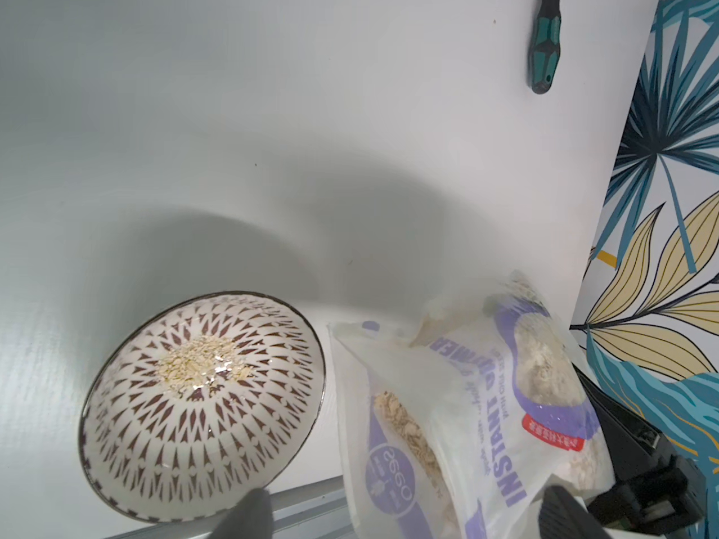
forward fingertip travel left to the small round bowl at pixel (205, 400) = 4.4 in
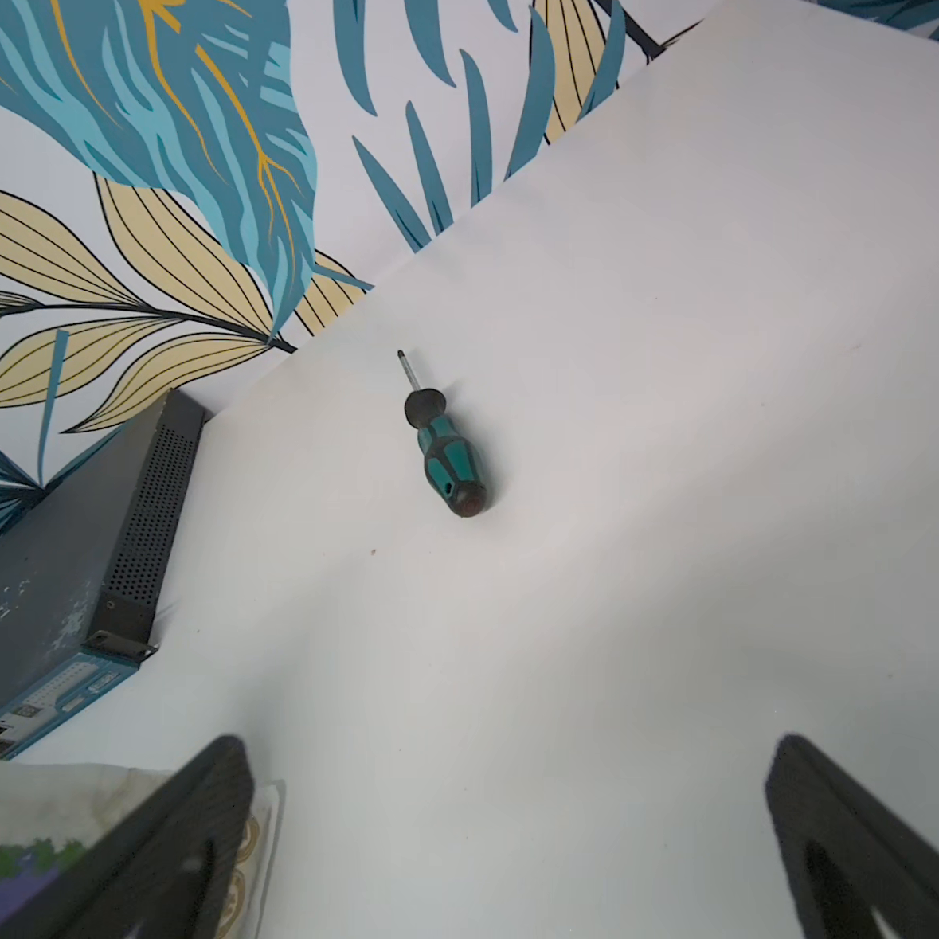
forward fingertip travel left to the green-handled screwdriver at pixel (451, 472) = 7.0 in
